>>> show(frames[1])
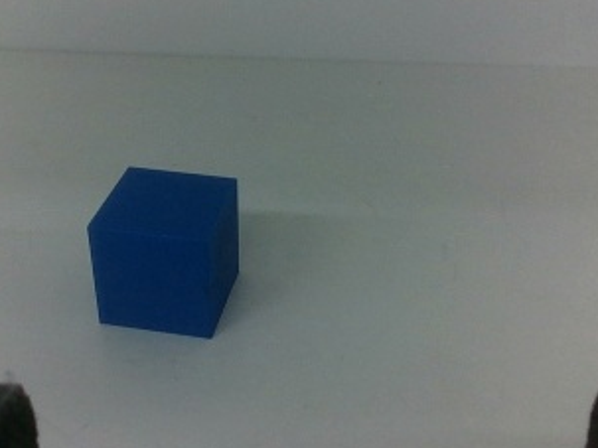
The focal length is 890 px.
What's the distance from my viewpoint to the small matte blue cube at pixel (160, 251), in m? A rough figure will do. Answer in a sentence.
The small matte blue cube at pixel (160, 251) sits about 0.36 meters away.

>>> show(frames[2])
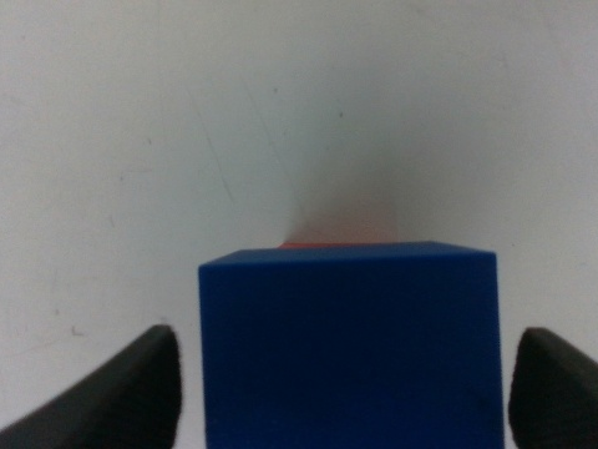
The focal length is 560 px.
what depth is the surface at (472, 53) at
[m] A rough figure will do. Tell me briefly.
The depth is 0.24 meters.

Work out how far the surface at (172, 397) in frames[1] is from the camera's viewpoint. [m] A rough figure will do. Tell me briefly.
Looks like 0.36 meters.

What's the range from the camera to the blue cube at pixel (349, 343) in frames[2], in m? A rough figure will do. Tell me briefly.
Depth: 0.13 meters.

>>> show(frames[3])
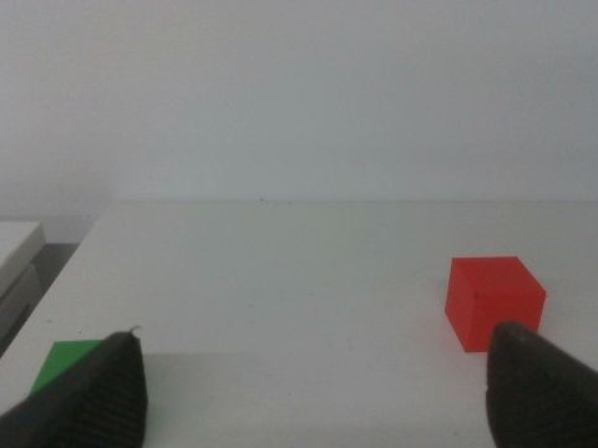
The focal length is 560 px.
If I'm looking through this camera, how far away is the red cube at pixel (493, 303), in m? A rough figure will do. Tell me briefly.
0.40 meters.

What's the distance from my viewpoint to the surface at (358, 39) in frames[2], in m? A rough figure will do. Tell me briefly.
Close to 0.24 meters.

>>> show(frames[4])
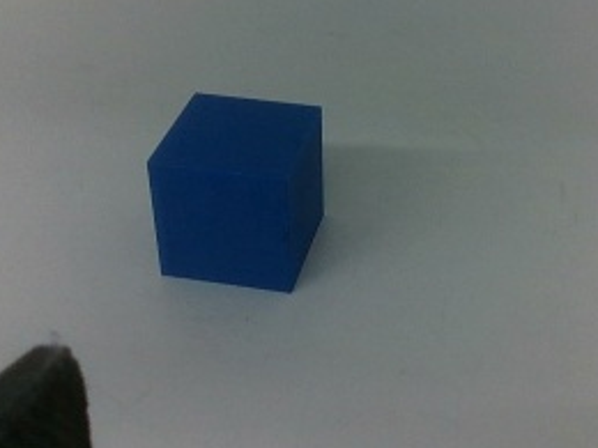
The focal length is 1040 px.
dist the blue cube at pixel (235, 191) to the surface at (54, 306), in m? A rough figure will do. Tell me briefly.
Roughly 0.08 meters in a straight line.

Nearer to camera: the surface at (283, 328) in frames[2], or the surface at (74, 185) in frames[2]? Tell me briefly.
Looks like the surface at (283, 328) in frames[2].

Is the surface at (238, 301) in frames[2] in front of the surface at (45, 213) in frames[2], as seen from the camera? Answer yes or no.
yes

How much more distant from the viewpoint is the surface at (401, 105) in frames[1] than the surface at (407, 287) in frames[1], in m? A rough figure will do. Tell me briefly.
Something like 0.16 meters.

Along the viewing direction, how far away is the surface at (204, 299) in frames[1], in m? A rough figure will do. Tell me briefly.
It's roughly 0.37 meters from the lens.

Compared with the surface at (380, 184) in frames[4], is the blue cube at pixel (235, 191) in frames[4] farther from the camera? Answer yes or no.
no

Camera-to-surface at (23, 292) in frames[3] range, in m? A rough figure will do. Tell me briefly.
It's roughly 0.56 meters from the lens.

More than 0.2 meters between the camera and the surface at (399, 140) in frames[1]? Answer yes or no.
yes

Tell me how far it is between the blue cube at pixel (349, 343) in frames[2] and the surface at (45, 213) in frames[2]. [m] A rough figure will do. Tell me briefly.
Straight line: 0.17 meters.

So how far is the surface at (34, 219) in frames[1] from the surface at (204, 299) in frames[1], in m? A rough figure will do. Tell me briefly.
0.13 meters or so.

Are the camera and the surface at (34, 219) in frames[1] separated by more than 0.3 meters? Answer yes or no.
yes

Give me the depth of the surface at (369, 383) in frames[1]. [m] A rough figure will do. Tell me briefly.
Roughly 0.37 meters from the viewpoint.

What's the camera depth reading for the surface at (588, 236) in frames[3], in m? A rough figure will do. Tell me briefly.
It's 0.59 meters away.

